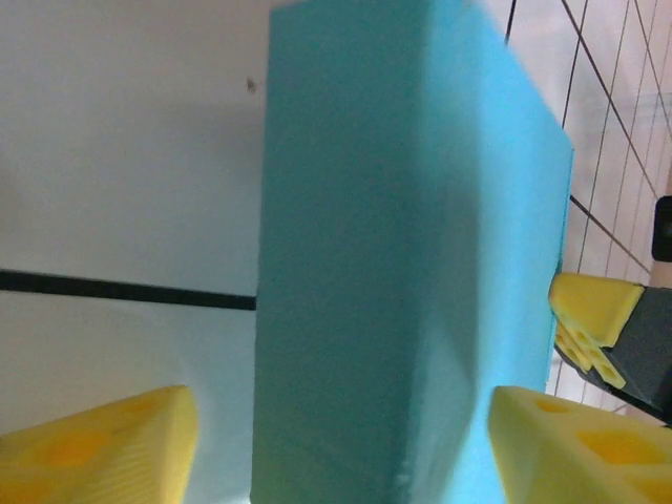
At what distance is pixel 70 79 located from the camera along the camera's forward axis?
0.080 metres

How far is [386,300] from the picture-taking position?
6.3 cm

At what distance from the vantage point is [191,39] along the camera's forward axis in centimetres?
9.5

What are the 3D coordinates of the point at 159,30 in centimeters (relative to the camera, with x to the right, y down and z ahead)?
(-3.8, -4.9, 9.0)

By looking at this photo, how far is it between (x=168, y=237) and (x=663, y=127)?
668 mm

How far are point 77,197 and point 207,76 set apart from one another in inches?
1.62

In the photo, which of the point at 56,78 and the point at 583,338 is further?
the point at 583,338

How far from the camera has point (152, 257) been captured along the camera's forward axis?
0.095 metres

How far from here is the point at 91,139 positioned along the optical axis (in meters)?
0.083

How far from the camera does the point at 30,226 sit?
3.07 inches

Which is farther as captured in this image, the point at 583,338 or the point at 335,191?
the point at 583,338

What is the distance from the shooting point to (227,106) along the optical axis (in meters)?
0.104

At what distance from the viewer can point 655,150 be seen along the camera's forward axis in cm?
52.5

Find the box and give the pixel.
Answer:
(399, 263)

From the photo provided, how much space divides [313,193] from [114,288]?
5.4 cm

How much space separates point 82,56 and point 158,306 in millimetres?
54

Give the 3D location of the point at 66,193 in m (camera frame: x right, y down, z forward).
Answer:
(-0.053, -0.012, 0.081)

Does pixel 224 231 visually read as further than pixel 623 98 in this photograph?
No
